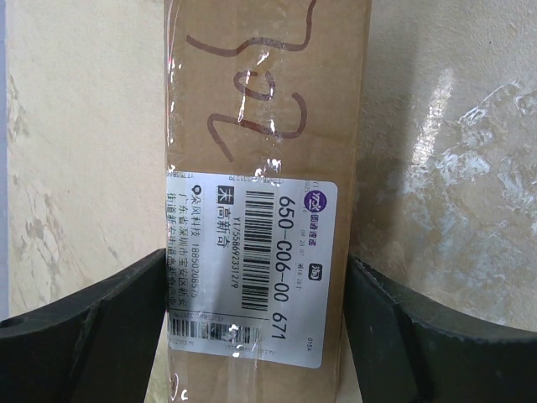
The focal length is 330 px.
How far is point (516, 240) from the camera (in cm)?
14.5
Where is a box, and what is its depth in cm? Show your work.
Pixel: (263, 86)
Endpoints: (167, 201), (352, 201)
Span in the image = 352 − 167 = 185 px
Physical span ≈ 6.9 cm
Distance = focal length × physical span / span in the image = 330 × 6.9 / 185 = 12.3 cm
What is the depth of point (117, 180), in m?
0.29
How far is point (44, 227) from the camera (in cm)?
38.2
